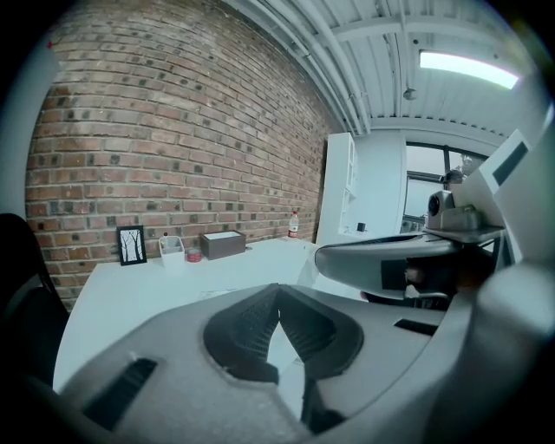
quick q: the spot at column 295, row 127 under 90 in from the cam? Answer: Yes
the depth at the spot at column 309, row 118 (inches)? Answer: 43.4 in
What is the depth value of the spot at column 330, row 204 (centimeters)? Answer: 136.1 cm
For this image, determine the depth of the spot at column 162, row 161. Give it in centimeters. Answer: 40.9 cm
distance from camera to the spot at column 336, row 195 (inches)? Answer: 51.9 in
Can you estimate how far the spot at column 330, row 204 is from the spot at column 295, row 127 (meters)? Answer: 0.848 m
